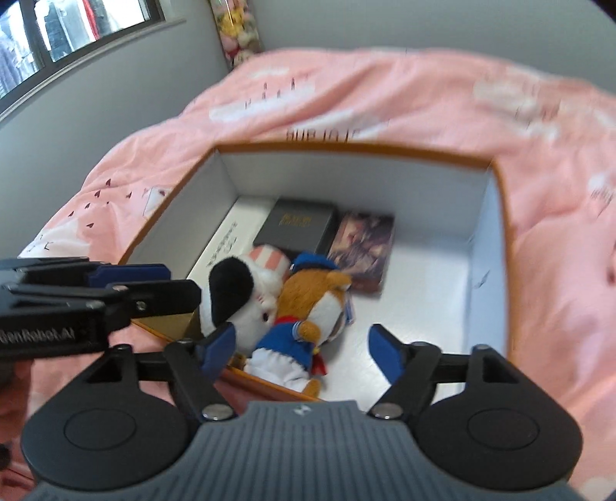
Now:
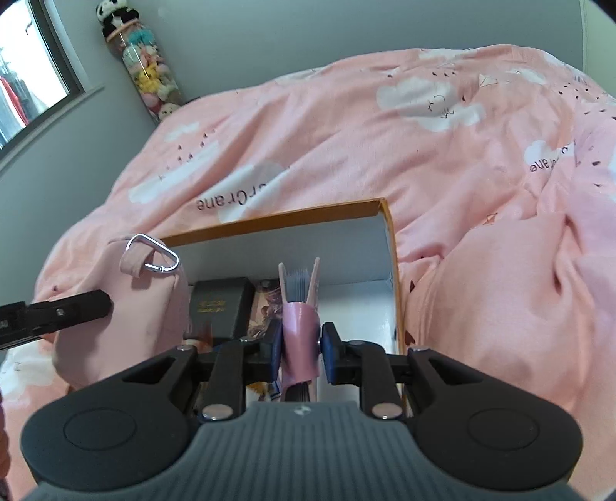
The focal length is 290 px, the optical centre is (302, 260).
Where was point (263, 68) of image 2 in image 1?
[348, 40]
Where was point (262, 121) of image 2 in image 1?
[365, 77]
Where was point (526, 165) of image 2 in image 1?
[590, 189]
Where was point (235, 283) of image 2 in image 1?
[323, 206]
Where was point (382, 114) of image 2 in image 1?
[477, 104]
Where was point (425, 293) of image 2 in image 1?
hidden
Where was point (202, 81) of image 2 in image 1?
[284, 37]
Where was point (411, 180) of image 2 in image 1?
hidden
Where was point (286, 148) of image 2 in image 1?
[387, 105]
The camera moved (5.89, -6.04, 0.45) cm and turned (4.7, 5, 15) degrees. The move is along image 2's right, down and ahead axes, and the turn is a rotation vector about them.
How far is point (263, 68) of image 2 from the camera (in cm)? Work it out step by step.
Same point in image 1: (348, 40)
Lens distortion: too large to triangulate
Estimated depth ≈ 159.1 cm
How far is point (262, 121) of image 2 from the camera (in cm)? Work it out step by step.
Same point in image 1: (365, 77)
Lens distortion: too large to triangulate
Estimated depth ≈ 44.7 cm
